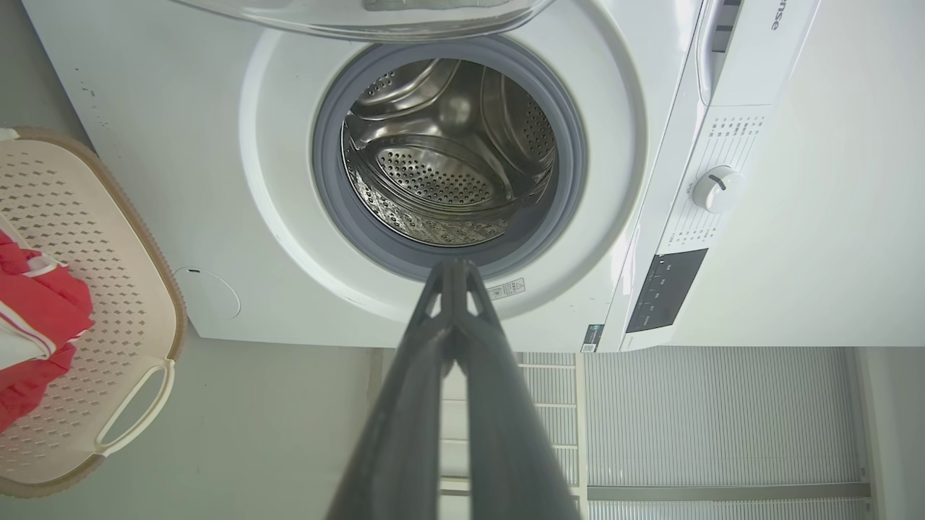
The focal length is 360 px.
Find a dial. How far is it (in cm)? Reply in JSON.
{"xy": [720, 186], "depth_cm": 42.2}
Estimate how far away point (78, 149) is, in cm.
32.2
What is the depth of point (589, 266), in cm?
50.9
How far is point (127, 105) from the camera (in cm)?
40.8
